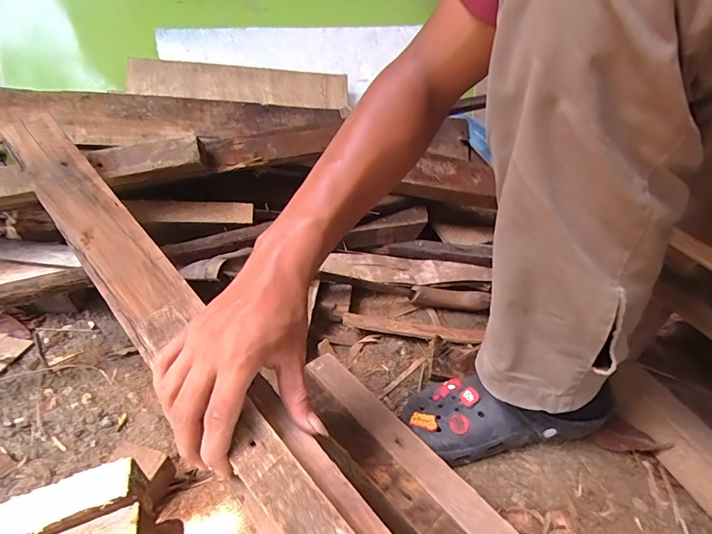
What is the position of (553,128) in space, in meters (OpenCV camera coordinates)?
(0.113, -0.079, 0.231)

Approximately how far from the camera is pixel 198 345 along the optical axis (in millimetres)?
284

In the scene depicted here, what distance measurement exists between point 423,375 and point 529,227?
0.370 metres

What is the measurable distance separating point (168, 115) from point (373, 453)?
2.319 feet

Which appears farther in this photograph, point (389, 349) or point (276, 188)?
point (276, 188)

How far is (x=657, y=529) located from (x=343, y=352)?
413 mm

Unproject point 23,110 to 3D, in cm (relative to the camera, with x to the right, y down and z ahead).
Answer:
(-58.8, -27.8, 71.5)

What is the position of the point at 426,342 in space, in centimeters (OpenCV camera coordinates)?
(10.9, 11.7, 62.3)

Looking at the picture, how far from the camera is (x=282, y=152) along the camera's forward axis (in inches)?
25.49

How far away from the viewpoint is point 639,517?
0.435 meters

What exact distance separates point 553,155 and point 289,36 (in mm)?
814

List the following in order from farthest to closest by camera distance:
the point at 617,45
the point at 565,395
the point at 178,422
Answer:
the point at 565,395 → the point at 178,422 → the point at 617,45

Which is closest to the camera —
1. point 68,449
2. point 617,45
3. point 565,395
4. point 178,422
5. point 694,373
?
point 617,45

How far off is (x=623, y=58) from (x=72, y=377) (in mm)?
674

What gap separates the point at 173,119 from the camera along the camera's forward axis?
30.41 inches

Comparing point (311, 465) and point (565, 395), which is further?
point (565, 395)

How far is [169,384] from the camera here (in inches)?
11.10

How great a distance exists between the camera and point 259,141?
64.1 cm

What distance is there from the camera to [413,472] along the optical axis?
1.295ft

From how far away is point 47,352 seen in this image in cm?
57.7

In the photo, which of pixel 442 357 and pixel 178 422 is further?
pixel 442 357

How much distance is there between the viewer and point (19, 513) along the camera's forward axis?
328 mm

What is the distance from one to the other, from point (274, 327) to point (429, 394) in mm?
289
